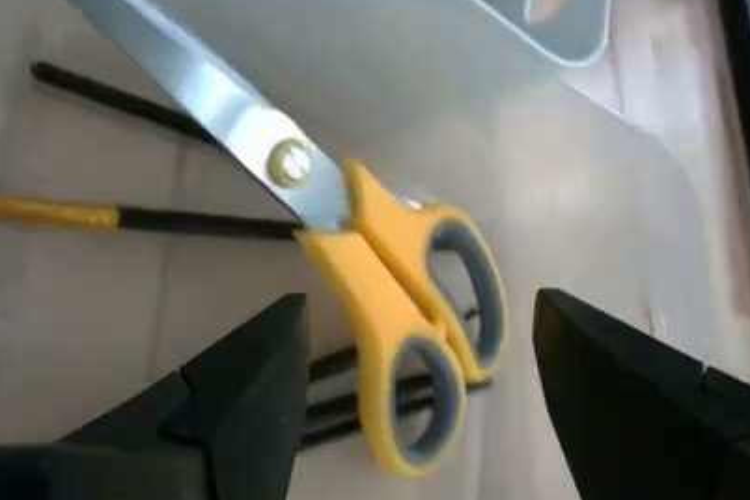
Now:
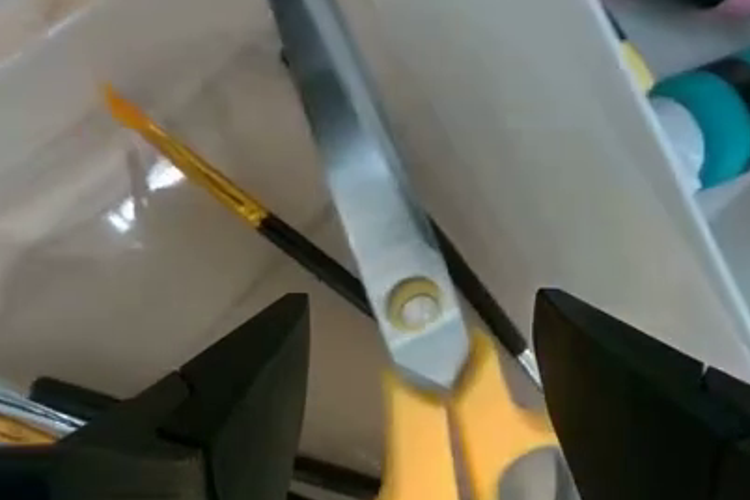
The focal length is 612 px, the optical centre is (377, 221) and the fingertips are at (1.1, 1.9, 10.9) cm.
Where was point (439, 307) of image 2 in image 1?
[307, 153]
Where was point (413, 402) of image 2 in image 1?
[338, 241]
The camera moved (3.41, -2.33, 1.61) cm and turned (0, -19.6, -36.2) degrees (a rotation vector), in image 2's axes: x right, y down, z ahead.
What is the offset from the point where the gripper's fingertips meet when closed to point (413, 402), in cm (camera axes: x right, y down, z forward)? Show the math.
In image 1: (338, 241)
Lens distortion: small
Without the rotation = (338, 241) rotated by (0, 19.6, 36.2) degrees = (533, 280)
Parallax in y = 280 - 402 = -122 px
Pixels from centre = 280 - 221 = 59 px
Depth = (focal length * move down - pixels from centre * move ahead) / parallax = (612 * (-2.33) - 59 * 1.61) / (-122) = (-1425.96 - 94.99) / (-122) = -1520.95 / (-122) = 12.5 cm
Right of the camera = (x - centre x) * depth / focal length = (413 - 377) * 12.5 / 612 = 0.7 cm
Down from the camera = (y - centre y) * depth / focal length = (402 - 221) * 12.5 / 612 = 3.7 cm
From the fingertips = (right, down, depth) - fingertips = (0.7, 3.7, 12.5) - (1.1, 1.9, 10.9) = (-0.4, 1.8, 1.6) cm
Between the fingers? no
